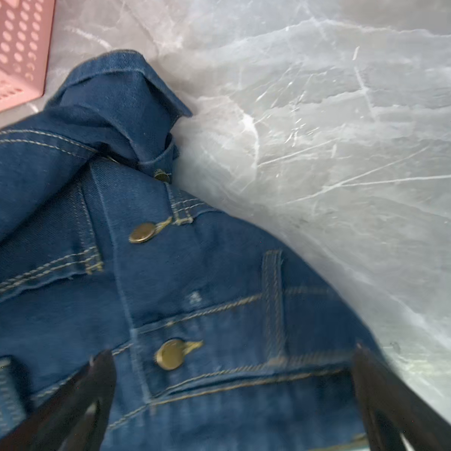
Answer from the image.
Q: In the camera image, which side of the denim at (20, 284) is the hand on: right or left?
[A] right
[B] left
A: A
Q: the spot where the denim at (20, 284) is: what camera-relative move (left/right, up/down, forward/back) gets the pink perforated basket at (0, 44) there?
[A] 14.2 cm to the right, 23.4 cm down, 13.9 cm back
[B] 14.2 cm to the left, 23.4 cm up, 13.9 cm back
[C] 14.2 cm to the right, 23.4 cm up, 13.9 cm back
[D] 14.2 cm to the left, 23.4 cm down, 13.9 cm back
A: A
